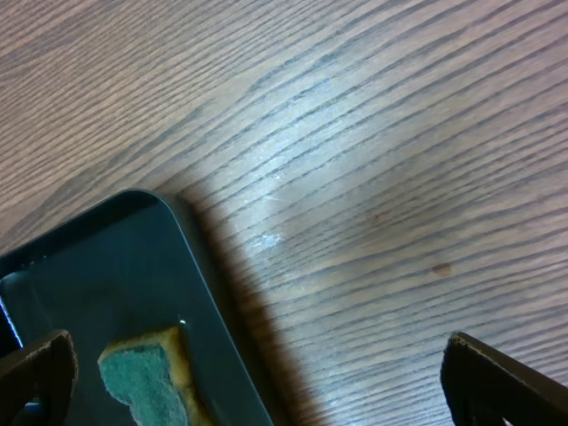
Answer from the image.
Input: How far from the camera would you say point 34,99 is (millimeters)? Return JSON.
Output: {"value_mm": 251}
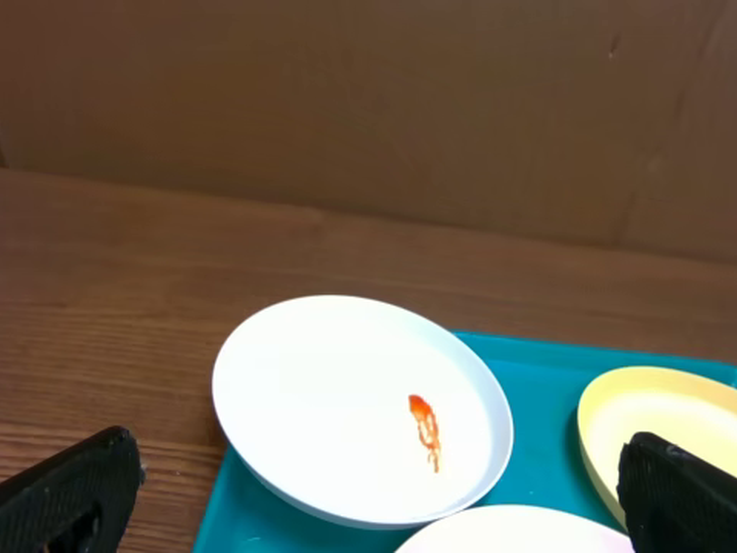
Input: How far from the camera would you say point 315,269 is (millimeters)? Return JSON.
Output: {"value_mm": 485}
